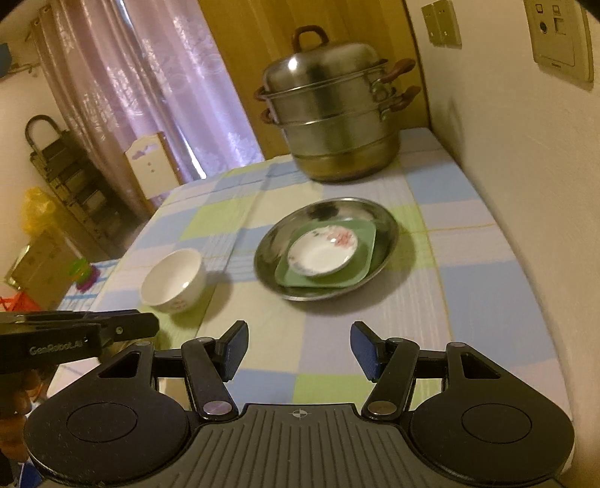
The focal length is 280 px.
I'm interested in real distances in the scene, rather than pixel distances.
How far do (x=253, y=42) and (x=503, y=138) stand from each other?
0.649m

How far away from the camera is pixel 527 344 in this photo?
8.59 inches

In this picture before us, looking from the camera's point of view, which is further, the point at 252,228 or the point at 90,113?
the point at 90,113

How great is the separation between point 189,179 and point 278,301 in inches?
64.72

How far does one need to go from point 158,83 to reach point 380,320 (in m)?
1.909

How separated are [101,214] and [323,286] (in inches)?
97.69

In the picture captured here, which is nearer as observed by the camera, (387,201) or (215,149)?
(387,201)

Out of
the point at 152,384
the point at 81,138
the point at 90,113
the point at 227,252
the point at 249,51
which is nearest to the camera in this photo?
the point at 152,384

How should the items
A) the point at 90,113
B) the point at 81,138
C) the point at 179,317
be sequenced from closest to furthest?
the point at 179,317
the point at 90,113
the point at 81,138

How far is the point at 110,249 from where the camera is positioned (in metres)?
2.045

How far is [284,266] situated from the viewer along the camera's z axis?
43.6 centimetres

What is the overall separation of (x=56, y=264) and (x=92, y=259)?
0.536 meters

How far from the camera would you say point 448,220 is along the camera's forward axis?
1.305 feet

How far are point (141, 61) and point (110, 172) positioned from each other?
41.67 inches

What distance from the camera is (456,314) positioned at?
0.285 meters

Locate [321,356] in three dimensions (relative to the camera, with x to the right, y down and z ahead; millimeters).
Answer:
(27, 111, 310)

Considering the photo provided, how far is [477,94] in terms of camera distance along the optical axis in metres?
0.318

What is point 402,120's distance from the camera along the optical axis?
688mm

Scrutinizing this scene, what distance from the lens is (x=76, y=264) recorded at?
4.211 ft

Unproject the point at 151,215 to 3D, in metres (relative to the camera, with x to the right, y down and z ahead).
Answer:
(-1.308, -0.401, 2.242)

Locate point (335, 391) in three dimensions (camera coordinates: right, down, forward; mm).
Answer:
(39, 138, 272)

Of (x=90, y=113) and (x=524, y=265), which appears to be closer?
(x=524, y=265)

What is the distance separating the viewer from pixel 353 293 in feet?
1.184
